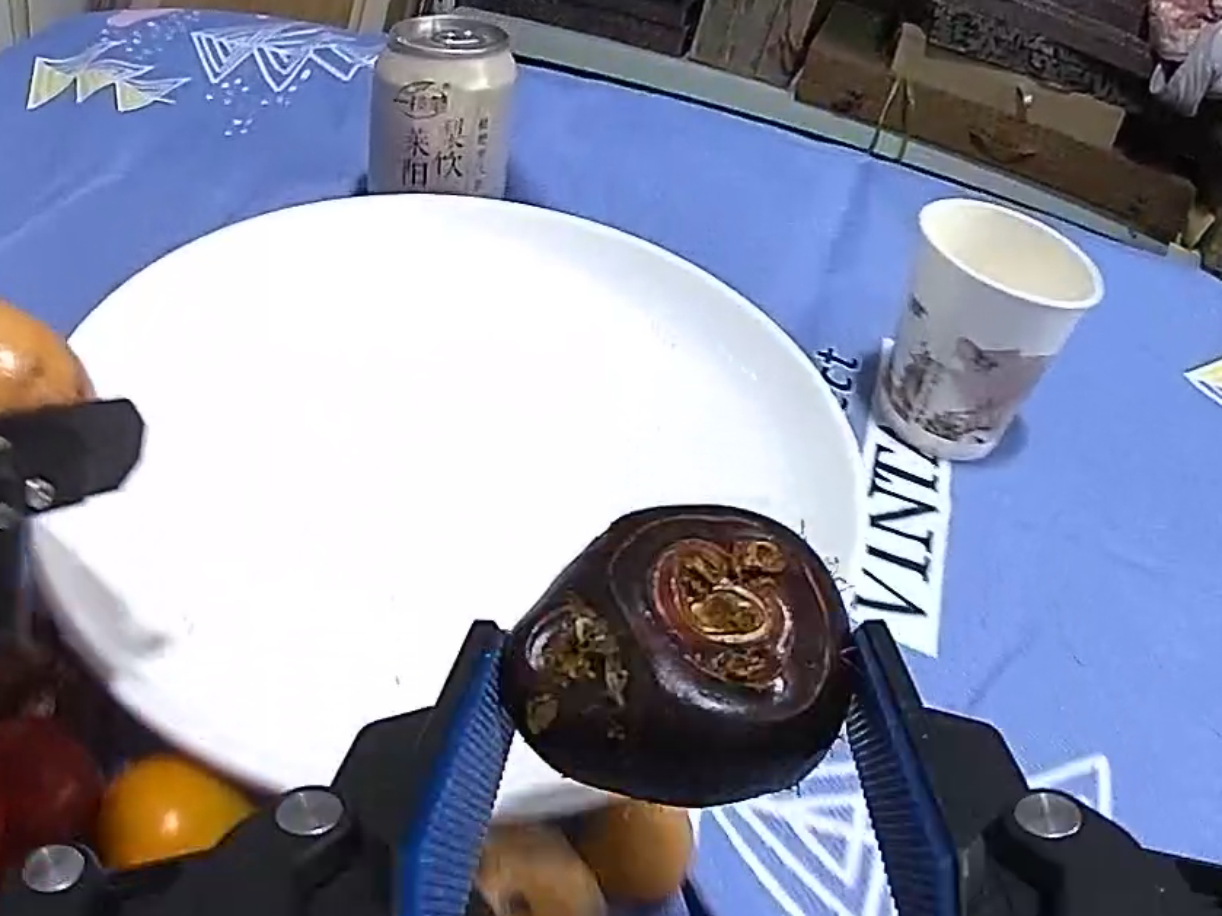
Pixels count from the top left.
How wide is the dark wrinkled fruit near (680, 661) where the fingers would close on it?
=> Close to 4.4 centimetres.
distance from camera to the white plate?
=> It's roughly 29.5 centimetres from the lens.
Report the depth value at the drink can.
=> About 34.3 centimetres.
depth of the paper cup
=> That's 29.6 centimetres.
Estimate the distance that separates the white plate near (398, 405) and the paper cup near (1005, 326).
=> Around 21.0 centimetres.
